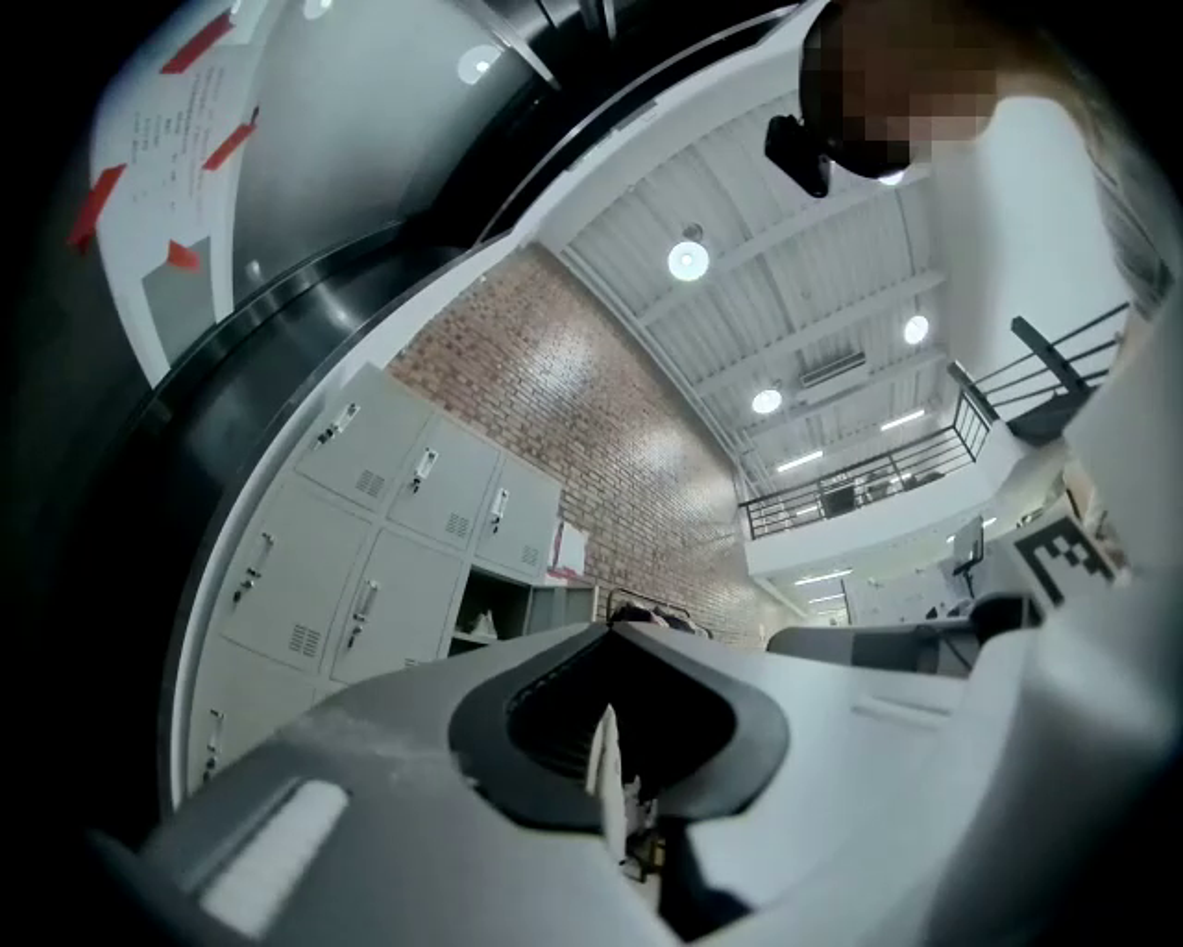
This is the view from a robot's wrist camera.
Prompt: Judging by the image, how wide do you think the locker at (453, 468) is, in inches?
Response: 9.7 in

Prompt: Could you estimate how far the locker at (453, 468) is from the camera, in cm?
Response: 87.8 cm

